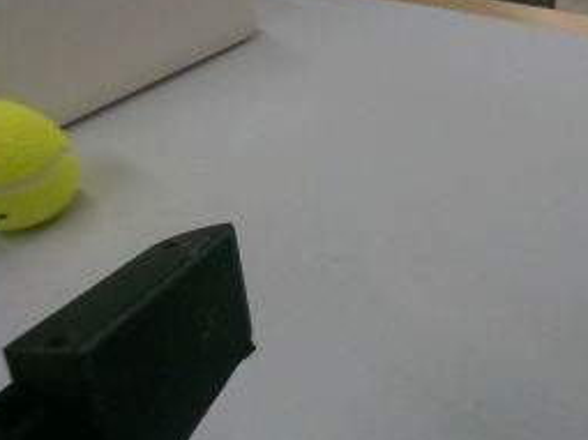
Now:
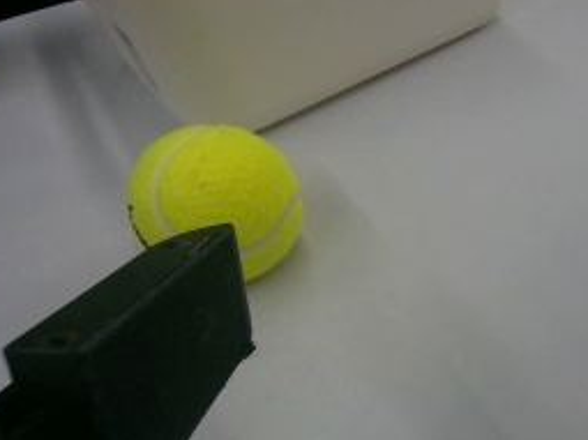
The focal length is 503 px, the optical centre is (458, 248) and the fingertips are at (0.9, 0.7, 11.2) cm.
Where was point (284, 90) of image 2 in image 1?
[60, 95]
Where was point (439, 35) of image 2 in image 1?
[204, 46]
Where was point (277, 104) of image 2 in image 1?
[55, 107]
